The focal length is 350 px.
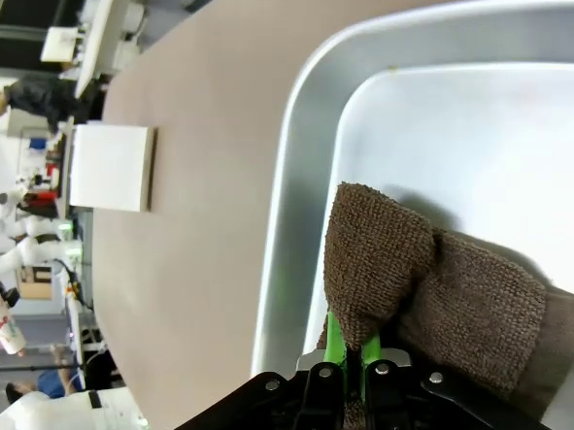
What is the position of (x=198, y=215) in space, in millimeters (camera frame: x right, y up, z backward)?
(-77, 0, -302)

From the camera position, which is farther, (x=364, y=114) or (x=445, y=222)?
(x=364, y=114)

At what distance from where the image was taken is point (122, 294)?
523 mm

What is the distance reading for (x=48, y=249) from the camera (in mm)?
1804

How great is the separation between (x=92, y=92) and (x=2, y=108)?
0.819 metres

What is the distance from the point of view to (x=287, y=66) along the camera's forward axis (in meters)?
0.216

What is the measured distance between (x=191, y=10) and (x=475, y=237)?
206.6 centimetres

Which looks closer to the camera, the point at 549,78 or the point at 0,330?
the point at 549,78

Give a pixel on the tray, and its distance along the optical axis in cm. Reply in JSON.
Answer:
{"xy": [297, 131], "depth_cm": 17.6}

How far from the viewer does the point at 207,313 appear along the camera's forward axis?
0.933ft

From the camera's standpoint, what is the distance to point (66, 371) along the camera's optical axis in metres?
1.982

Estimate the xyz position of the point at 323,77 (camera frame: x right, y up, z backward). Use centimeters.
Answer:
(1.8, 6.8, -16.6)

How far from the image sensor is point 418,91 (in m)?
0.144

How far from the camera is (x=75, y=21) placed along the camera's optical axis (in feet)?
13.963

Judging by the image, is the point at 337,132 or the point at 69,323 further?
the point at 69,323

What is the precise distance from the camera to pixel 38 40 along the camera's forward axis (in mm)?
4000

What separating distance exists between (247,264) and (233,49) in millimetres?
177

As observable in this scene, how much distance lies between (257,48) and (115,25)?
143.3 centimetres

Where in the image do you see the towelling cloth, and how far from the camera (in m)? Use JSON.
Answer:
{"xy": [462, 296], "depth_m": 0.109}
